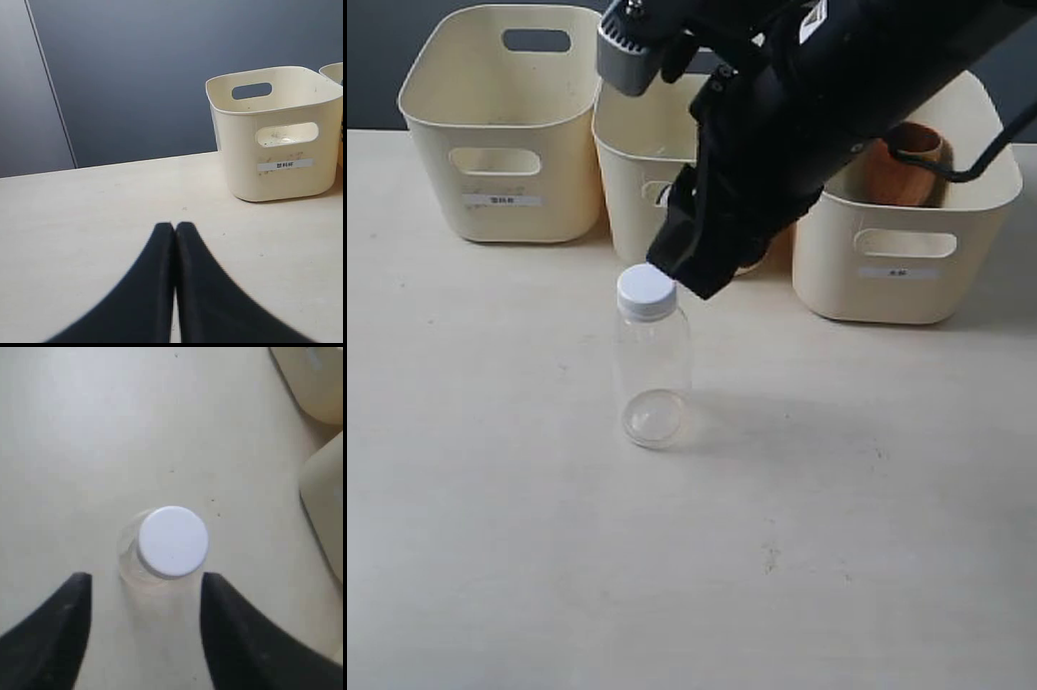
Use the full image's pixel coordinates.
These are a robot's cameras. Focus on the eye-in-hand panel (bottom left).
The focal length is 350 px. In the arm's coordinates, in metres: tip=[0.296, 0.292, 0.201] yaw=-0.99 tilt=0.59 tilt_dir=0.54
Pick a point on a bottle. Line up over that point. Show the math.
Bottle: pixel (169, 548)
Spot straight below the gripper: (137, 589)
Error right in the image ≈ 0.014 m
Error up in the image ≈ 0.023 m
Image right, in the arm's axes = (cos(yaw), sin(yaw)) = (cos(-0.99), sin(-0.99)) = (0.549, -0.836)
Image up, in the arm's axes = (-sin(yaw), cos(yaw)) = (0.836, 0.549)
Move = error right * image right + error up * image up = 0.014 * (0.549, -0.836) + 0.023 * (0.836, 0.549) = (0.027, 0.001) m
Goal = tip + move = (0.296, 0.292) + (0.027, 0.001) = (0.323, 0.293) m
Distance to move = sqrt(0.027^2 + 0.001^2) = 0.027 m
Lined up already (within 0.02 m)? 0.027 >= 0.02, so no
